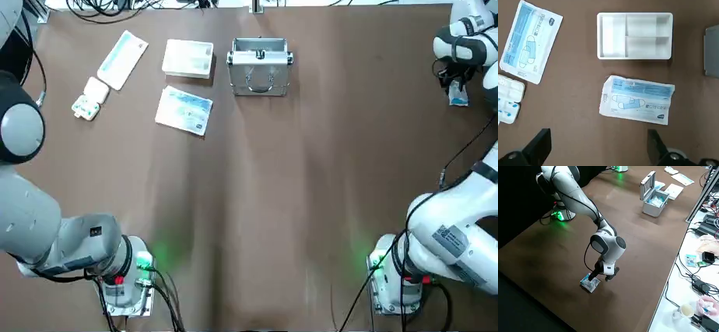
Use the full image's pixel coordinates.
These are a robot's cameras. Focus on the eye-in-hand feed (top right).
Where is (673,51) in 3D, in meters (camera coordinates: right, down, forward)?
(0.220, -0.106, 0.549)

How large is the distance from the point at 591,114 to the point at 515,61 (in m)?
0.319

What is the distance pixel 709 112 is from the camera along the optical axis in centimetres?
58.0

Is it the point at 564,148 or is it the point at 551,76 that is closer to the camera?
the point at 551,76

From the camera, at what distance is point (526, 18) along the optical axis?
53.0 cm

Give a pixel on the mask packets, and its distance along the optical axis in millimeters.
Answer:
(637,99), 561 millimeters

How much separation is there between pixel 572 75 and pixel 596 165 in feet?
1.131

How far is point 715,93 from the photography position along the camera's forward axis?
570 millimetres

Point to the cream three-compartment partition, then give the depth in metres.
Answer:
[613, 35], 0.541 metres

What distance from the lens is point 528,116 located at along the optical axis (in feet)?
1.934

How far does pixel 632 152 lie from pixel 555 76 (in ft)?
1.276

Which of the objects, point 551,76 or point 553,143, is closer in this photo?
point 551,76

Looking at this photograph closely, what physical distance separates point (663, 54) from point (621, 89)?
18.2cm

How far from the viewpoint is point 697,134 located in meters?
0.593

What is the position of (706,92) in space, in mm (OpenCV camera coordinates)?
(345, 34, 569)

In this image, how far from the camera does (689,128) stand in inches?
23.24

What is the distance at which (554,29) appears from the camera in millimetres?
536

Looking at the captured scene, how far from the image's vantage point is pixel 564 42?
54.8 centimetres

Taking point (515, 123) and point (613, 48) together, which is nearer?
point (613, 48)
